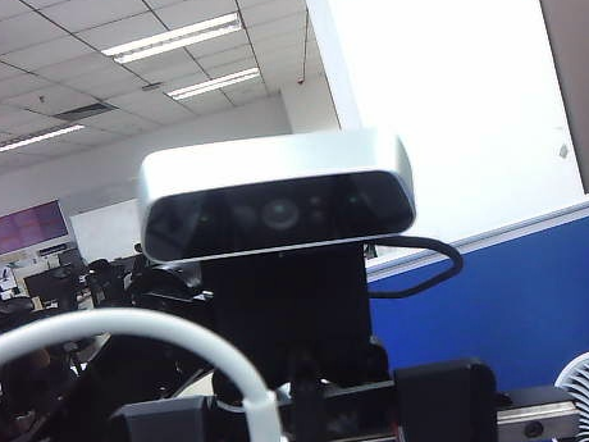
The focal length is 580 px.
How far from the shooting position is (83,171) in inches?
251.59

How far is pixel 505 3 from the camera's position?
2.105 m

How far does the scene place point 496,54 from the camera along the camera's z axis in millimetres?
2105

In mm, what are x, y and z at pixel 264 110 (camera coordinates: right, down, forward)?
(-331, -1222, 6551)

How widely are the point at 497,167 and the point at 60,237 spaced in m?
5.056

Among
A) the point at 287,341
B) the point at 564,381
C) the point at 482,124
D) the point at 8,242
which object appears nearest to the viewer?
the point at 287,341

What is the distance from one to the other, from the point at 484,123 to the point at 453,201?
30.4 cm

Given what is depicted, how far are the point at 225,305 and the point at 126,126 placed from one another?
257.70 inches

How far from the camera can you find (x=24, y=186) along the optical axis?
6.353m

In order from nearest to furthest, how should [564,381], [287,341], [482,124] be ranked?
[287,341]
[564,381]
[482,124]

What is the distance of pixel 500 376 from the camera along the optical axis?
705 mm

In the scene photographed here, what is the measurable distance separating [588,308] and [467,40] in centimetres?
159.8

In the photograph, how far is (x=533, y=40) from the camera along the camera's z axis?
211.1 centimetres

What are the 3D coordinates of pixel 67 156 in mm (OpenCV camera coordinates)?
(-2413, -676, 6387)

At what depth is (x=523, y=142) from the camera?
211.7cm

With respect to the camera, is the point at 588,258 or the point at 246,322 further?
the point at 588,258

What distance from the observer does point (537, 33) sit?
211.2 cm

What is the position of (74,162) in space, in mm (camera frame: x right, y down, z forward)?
(-2335, -623, 6390)

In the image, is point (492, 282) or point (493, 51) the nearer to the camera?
point (492, 282)

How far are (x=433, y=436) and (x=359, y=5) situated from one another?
2.081 metres

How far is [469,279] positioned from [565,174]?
164.9cm

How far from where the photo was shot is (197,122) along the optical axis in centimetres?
649.9

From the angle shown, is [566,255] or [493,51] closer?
[566,255]
